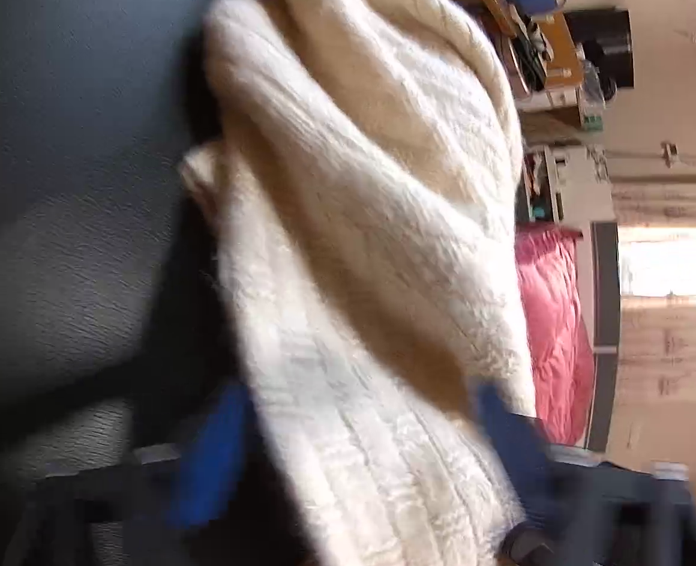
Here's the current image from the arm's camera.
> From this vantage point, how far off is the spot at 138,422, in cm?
I'd say 14.2 centimetres.
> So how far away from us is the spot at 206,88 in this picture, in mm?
The camera is 170 millimetres from the spot at 206,88.
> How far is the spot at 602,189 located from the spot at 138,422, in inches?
Best guess: 114.1 inches.
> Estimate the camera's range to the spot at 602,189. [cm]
Around 216.7 centimetres.
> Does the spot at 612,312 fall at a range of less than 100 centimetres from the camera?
No.
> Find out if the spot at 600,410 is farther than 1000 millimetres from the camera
Yes.
